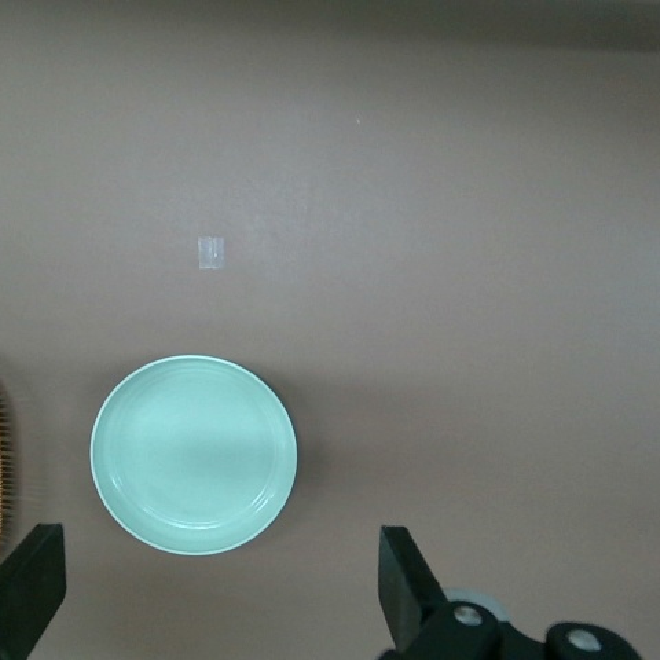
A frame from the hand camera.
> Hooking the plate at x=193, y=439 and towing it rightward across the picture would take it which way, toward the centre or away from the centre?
toward the centre
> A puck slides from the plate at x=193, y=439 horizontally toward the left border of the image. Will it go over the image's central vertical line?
no
